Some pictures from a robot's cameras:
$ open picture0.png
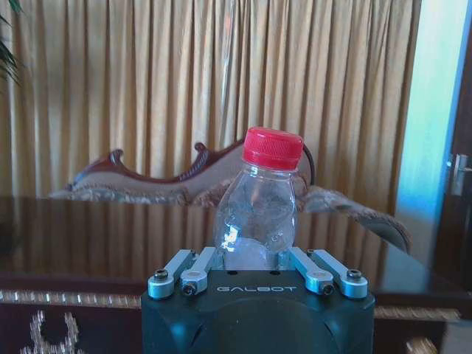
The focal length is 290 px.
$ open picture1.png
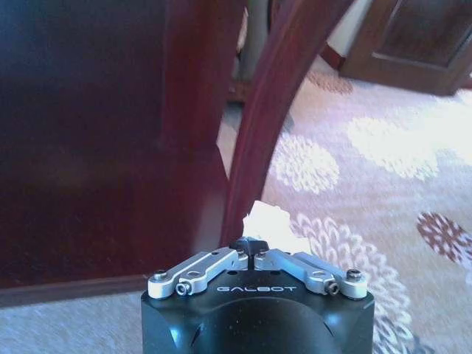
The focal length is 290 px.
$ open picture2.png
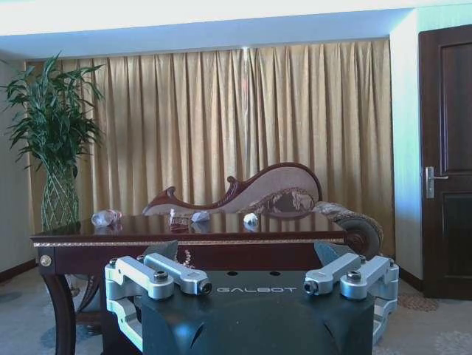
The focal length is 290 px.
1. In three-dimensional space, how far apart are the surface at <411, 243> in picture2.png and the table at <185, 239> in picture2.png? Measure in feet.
7.2 feet
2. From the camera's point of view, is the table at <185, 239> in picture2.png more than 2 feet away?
yes
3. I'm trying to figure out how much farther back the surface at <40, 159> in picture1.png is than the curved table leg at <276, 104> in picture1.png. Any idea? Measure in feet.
Depth difference is 1.0 feet.
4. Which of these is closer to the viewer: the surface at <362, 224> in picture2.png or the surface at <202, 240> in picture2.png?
The surface at <202, 240> in picture2.png is closest.
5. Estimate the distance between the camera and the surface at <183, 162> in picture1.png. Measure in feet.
About 2.9 feet from the camera.
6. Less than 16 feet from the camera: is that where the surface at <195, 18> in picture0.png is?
yes
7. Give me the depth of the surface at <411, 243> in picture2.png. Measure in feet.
8.0 feet from the camera.
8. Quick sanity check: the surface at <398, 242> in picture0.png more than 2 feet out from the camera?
yes
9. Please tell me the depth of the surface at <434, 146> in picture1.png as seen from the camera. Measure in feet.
Estimated at 4.7 feet.
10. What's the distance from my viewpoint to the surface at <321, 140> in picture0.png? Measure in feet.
Roughly 8.5 feet from the viewpoint.
